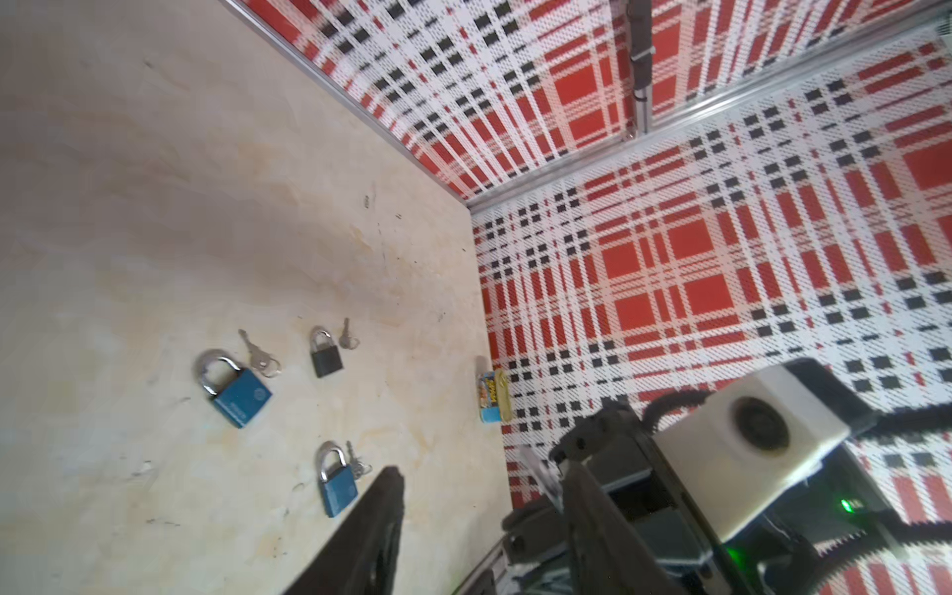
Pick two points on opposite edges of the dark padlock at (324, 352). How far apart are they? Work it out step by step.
True size ~ 5.5 cm
Edges: (318, 326), (330, 373)
Apparent size = sqrt((330 - 318)**2 + (373 - 326)**2) = 49 px
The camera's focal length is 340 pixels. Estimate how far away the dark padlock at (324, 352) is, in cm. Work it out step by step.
Distance from the camera = focal length * true size / apparent size = 340 * 5.5 / 49 = 38.2 cm
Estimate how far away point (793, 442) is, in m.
0.124
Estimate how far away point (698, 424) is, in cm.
16.3
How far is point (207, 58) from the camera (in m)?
0.357
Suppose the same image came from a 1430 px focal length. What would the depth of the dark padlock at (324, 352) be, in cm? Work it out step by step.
Distance from the camera = focal length * true size / apparent size = 1430 * 5.5 / 49 = 160.5 cm
